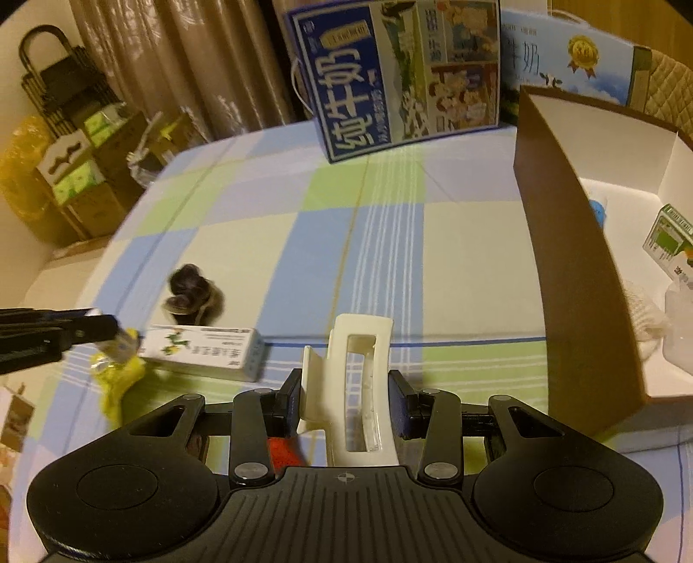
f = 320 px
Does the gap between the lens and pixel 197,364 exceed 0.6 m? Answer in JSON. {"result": false}
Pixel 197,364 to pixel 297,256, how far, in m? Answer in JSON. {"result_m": 0.148}
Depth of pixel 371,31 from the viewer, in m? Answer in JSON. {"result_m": 0.285}
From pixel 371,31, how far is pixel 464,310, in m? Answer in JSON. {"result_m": 0.333}
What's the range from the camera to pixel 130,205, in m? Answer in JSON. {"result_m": 0.983}
